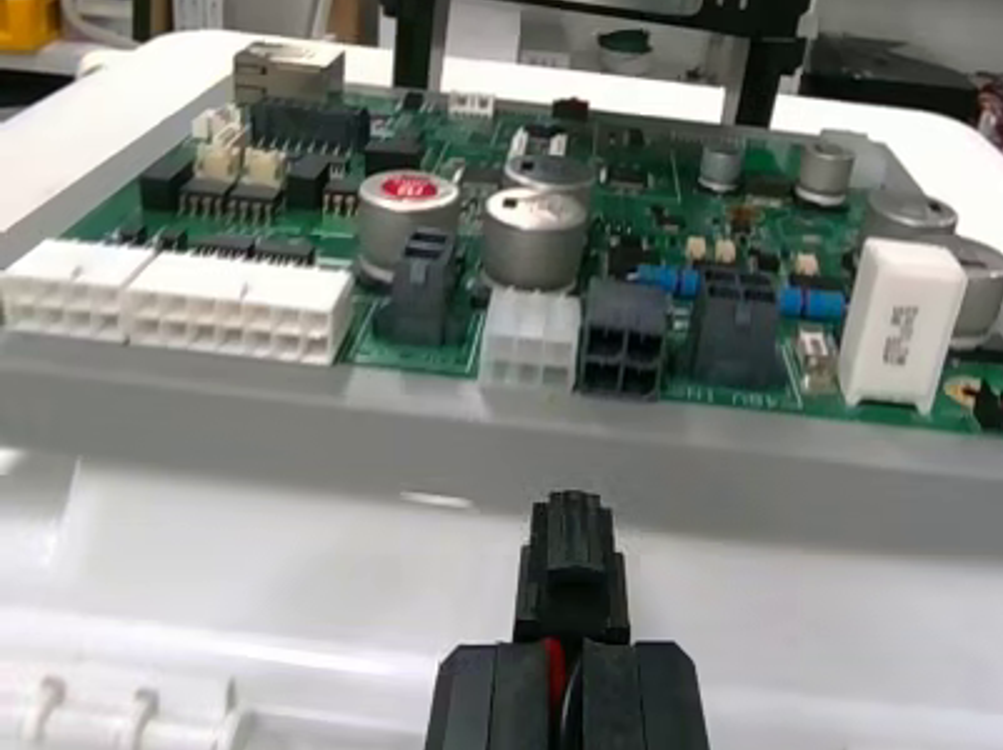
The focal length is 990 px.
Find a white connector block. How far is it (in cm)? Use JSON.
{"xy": [519, 338], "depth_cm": 15.0}
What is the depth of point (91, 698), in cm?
16.4
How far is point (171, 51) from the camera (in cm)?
81.2
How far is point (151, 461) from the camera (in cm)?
14.9
